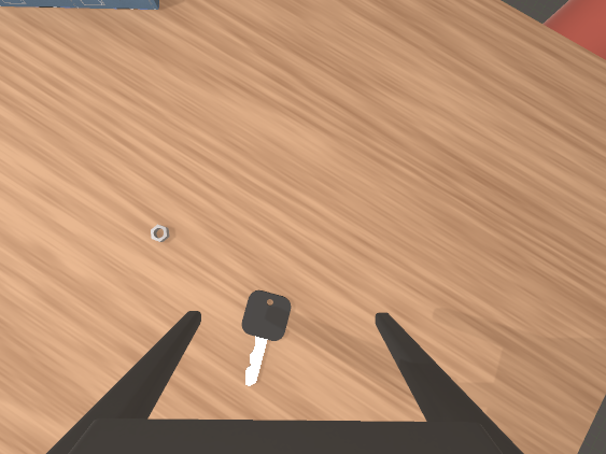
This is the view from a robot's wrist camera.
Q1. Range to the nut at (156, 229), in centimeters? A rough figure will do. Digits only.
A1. 20

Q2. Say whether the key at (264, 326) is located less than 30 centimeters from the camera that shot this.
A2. yes

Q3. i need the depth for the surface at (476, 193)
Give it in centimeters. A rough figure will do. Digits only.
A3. 22

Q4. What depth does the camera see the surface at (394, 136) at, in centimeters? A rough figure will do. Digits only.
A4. 22

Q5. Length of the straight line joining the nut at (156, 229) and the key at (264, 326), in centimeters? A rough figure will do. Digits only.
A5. 9

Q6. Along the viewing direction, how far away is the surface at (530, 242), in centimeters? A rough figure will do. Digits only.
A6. 22

